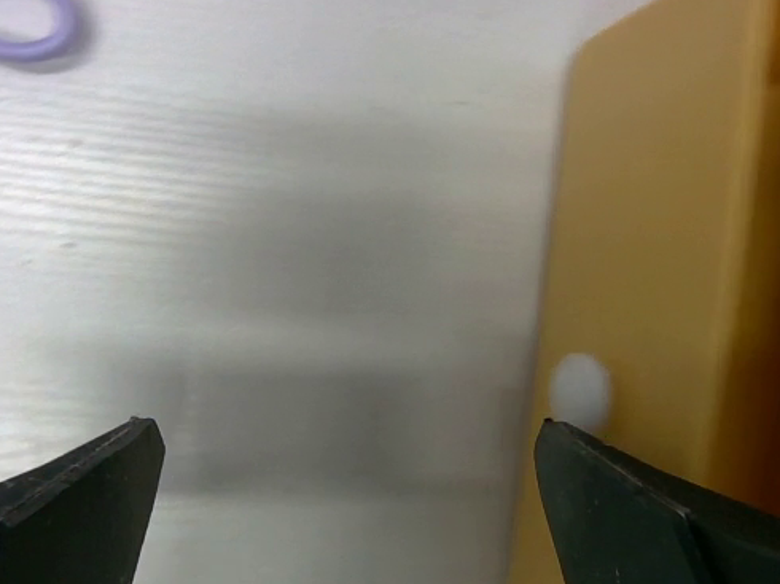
- the round white knob at pixel (581,381) left/right from fingers: right 6.0 cm
- fingertips to the round white knob at pixel (581,381) along approach axis: 1.5 cm
